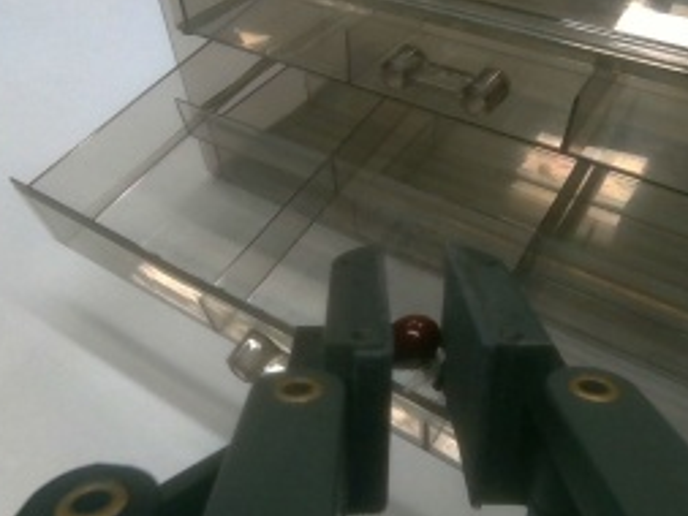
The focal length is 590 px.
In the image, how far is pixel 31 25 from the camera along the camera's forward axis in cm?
39.3

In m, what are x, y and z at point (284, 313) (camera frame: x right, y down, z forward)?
(-0.022, 0.021, 0.220)

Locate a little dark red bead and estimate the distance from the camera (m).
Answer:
(414, 332), 0.099 m

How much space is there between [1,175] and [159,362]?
0.488ft

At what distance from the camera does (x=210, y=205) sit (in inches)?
10.38

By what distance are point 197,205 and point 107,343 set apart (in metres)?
0.075

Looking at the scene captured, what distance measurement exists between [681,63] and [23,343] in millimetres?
226

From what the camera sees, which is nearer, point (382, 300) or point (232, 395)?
point (382, 300)

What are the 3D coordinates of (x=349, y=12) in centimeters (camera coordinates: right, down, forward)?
(0.2, -7.2, 17.2)

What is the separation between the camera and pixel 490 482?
7.8 centimetres

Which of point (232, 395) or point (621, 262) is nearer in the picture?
point (232, 395)

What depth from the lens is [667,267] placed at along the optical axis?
21.9 centimetres

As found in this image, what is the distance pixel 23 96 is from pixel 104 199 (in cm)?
17.3

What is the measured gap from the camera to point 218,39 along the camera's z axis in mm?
210

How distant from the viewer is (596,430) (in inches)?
2.42

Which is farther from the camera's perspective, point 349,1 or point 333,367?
point 349,1

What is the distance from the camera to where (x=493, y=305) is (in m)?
0.083

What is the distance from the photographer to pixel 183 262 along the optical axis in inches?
9.51
